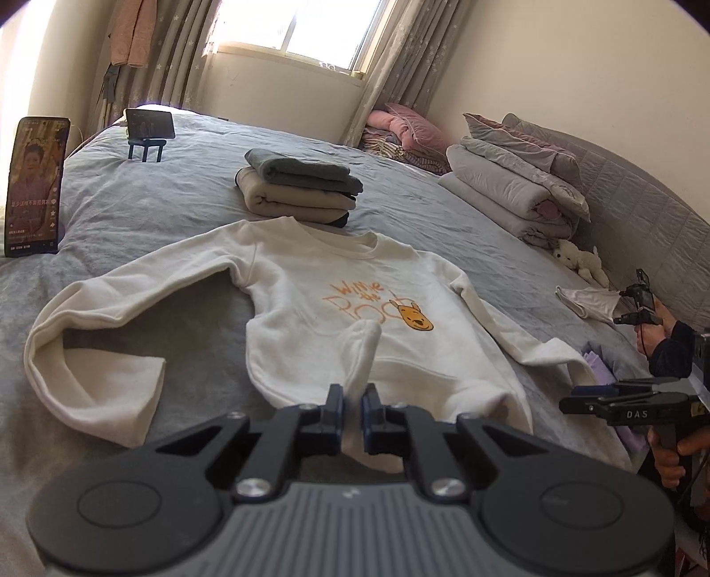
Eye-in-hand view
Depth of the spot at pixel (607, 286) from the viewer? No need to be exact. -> Depth: 1114 mm.
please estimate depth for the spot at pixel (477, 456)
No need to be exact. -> It's about 73 mm away.
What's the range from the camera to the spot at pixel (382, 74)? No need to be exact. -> Roughly 2028 mm from the viewpoint.
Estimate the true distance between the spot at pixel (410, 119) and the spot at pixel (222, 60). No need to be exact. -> I'd say 1408 mm.
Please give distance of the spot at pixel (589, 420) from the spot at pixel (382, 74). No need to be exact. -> I get 2574 mm.
